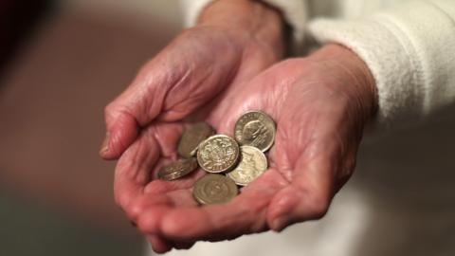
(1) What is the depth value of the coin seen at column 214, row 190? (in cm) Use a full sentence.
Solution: In this image, the depth of the coin seen at column 214, row 190 is roughly 36.9 cm.
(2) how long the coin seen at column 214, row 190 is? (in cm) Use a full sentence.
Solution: At its longest, the coin seen at column 214, row 190 measures roughly 2.2 cm.
